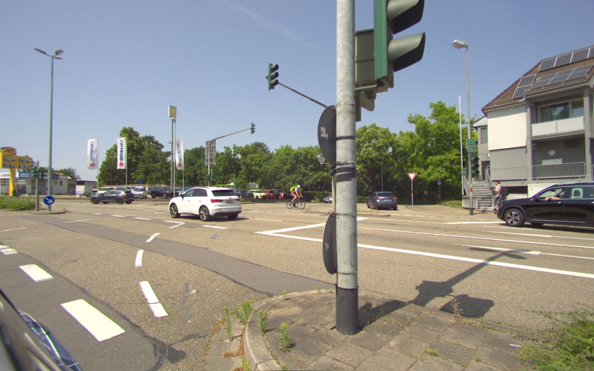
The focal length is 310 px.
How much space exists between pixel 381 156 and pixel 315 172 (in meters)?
18.3

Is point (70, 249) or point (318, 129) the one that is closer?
point (318, 129)

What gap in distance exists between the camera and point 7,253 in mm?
7139

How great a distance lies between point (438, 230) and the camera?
1079cm

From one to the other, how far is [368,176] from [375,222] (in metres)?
52.7

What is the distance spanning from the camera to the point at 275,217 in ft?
53.7

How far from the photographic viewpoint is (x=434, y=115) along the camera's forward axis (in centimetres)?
3608

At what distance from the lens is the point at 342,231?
421 inches

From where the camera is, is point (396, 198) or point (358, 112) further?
point (396, 198)

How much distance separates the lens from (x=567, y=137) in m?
20.9

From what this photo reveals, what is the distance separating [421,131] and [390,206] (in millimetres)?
16921

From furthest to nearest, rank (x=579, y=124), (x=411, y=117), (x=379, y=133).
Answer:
(x=379, y=133), (x=411, y=117), (x=579, y=124)

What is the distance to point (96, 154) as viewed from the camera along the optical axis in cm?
4109

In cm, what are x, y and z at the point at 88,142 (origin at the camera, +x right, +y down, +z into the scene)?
(-2712, -535, 4105)

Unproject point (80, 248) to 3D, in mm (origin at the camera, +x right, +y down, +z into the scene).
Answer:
(-5380, 1569, 7844)

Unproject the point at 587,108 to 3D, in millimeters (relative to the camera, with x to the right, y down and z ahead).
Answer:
(18228, -4540, 19075)

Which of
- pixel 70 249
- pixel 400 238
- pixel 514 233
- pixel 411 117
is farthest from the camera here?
pixel 411 117

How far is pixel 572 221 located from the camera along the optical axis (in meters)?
10.4

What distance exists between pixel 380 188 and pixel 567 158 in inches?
1813

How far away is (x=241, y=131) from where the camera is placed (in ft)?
89.2

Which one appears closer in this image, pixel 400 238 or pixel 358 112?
pixel 358 112

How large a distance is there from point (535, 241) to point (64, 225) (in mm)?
16962

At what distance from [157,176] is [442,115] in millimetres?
57569
